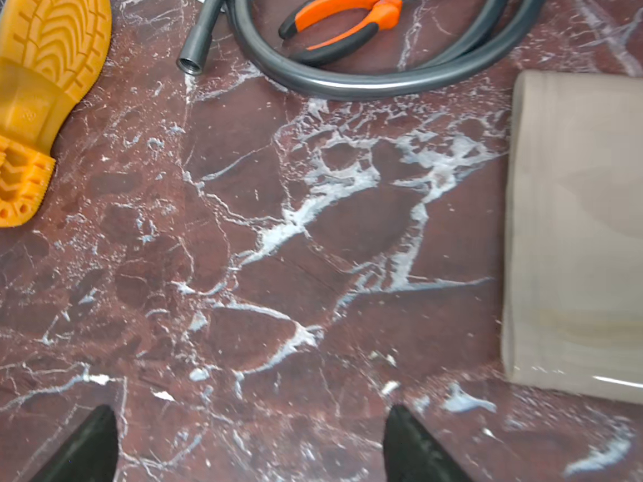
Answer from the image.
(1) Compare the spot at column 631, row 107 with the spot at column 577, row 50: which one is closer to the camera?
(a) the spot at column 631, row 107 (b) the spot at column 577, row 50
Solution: a
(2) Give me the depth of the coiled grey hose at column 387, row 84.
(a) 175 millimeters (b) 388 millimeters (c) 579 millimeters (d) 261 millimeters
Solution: d
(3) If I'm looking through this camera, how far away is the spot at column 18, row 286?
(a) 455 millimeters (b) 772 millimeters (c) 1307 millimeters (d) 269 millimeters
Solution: d
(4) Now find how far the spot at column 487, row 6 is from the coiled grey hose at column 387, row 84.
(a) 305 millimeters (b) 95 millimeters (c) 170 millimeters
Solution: b
